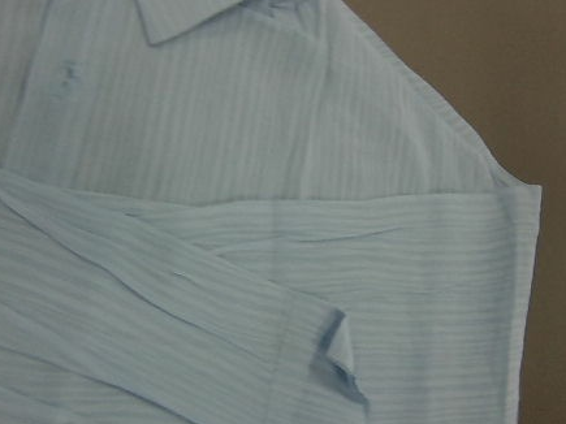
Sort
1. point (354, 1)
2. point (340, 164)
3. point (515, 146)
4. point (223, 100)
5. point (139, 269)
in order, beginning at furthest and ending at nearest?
1. point (515, 146)
2. point (354, 1)
3. point (340, 164)
4. point (223, 100)
5. point (139, 269)

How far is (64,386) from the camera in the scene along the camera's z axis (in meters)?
0.227

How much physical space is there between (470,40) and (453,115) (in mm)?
60

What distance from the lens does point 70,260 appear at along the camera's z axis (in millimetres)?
237

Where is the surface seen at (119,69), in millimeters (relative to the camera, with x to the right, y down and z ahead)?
(-71, -62, 263)

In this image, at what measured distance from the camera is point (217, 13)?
0.293 metres

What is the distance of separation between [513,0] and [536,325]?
0.221 m

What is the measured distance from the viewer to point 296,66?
31.0 cm

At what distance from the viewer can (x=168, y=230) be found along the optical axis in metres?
0.260

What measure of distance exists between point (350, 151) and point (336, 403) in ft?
0.419

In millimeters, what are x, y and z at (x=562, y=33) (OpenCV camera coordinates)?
(204, -131, 443)

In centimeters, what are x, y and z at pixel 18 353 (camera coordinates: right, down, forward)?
(-9.7, 5.2, 22.1)

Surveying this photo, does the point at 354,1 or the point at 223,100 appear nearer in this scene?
the point at 223,100

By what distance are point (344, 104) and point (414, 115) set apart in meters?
0.049

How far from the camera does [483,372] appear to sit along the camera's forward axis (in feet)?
1.084

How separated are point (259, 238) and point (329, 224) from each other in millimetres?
41

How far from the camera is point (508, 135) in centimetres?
39.0

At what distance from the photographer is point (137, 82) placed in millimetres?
266

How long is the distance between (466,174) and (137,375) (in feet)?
0.728

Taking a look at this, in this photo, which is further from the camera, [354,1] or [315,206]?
[354,1]

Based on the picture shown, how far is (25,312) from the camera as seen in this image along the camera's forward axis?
0.738ft

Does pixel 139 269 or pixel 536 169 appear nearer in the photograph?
pixel 139 269

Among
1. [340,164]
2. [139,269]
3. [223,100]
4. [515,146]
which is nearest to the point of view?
[139,269]
